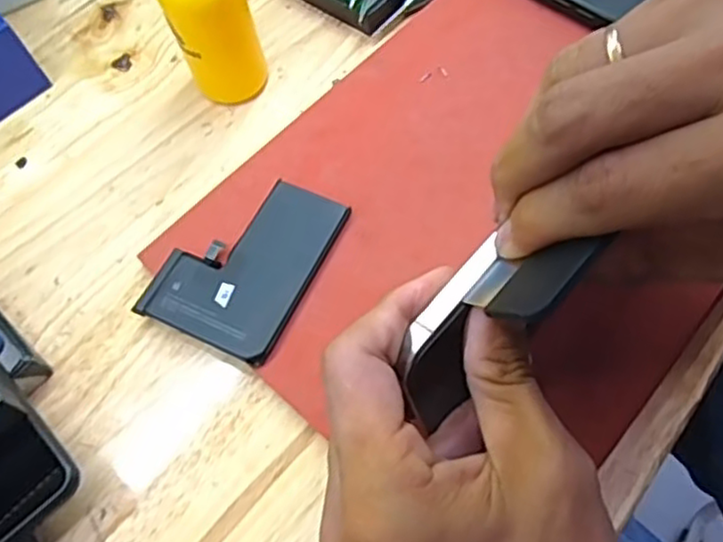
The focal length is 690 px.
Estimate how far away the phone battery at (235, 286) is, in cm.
28.4
